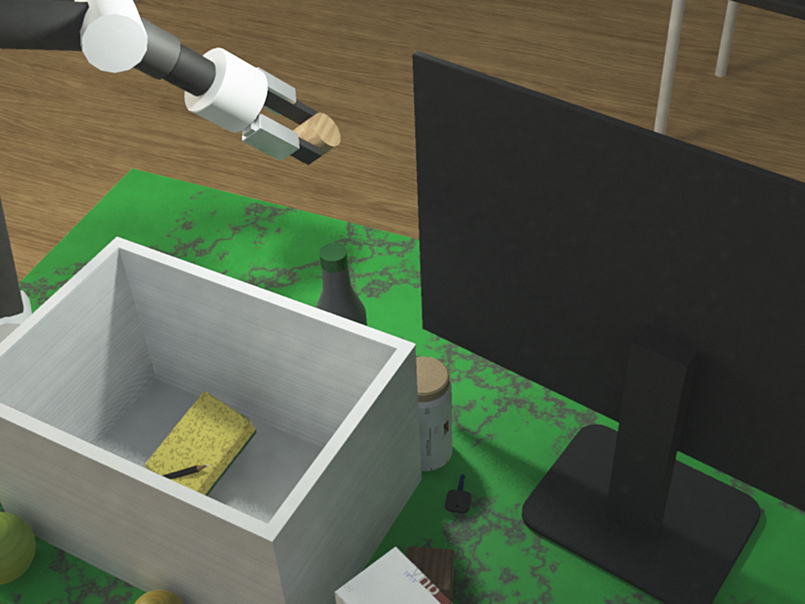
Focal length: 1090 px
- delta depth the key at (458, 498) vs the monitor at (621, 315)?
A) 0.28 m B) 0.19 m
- B
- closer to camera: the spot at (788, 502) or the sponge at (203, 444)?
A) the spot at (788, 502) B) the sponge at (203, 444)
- A
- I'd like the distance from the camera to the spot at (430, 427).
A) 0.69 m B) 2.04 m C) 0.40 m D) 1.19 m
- D
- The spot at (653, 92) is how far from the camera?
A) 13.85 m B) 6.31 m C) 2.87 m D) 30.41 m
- C
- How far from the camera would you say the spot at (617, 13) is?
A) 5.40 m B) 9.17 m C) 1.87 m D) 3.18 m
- D
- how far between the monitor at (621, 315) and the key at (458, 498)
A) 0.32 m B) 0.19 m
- A
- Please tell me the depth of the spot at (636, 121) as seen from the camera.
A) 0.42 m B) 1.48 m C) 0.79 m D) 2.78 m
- D
